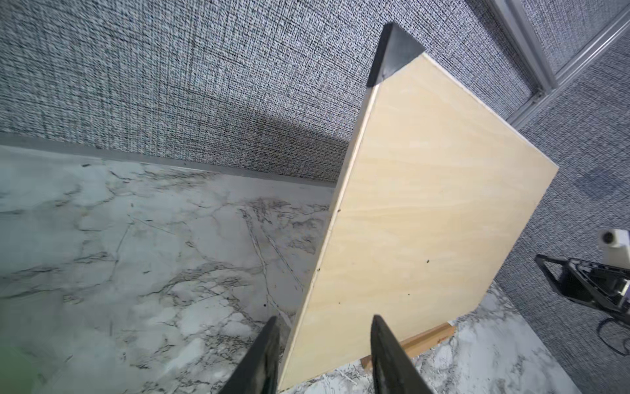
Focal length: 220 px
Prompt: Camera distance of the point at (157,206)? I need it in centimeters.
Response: 32.3 cm from the camera.

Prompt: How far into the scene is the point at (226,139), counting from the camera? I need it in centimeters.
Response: I'd estimate 43.4 cm.

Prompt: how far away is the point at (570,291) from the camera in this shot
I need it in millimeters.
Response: 390 mm.

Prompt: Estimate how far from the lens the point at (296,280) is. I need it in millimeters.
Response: 358 mm, roughly.

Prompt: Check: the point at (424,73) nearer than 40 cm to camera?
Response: yes

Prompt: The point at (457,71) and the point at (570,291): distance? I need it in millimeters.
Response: I'd say 469 mm.

